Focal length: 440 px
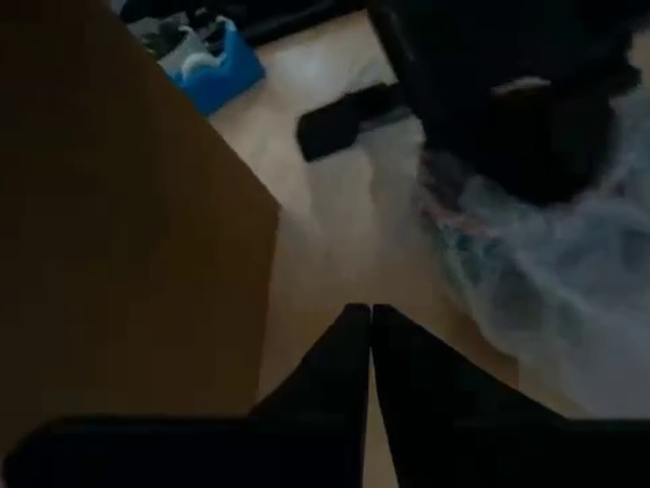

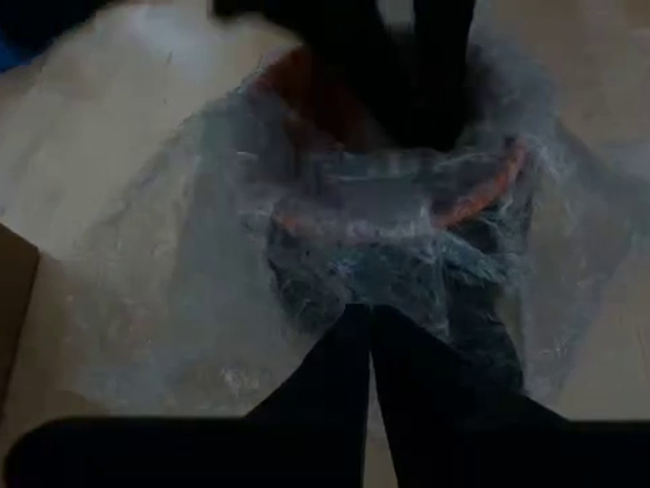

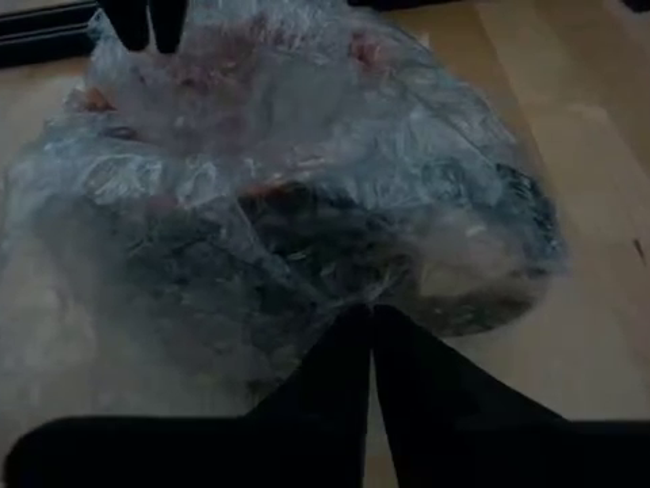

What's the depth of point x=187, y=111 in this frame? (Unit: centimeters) approximately 11.1 cm
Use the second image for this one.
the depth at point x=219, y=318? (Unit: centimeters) approximately 22.5 cm
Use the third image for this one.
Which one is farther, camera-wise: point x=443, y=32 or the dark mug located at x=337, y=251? point x=443, y=32
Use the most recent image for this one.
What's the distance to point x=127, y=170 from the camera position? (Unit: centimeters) approximately 10.0 cm
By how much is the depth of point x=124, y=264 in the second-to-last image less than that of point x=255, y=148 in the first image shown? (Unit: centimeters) 23.4 cm
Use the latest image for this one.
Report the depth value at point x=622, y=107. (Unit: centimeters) approximately 24.8 cm
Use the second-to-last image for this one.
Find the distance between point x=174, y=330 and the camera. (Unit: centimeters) approximately 23.0 cm
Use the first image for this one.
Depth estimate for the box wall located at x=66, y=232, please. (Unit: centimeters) approximately 20.4 cm
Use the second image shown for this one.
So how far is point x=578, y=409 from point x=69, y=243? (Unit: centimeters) approximately 29.3 cm
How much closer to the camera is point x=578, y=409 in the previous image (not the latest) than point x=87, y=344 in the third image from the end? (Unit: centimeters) 2.9 cm
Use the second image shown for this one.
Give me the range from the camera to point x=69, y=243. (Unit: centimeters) approximately 27.9 cm
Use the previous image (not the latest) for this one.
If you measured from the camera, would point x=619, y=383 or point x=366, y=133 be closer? point x=366, y=133
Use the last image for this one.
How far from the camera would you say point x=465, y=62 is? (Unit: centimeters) approximately 29.8 cm
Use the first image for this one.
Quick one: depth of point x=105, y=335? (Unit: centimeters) approximately 21.3 cm
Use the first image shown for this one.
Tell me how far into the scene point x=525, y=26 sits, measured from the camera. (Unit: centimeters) approximately 12.8 cm
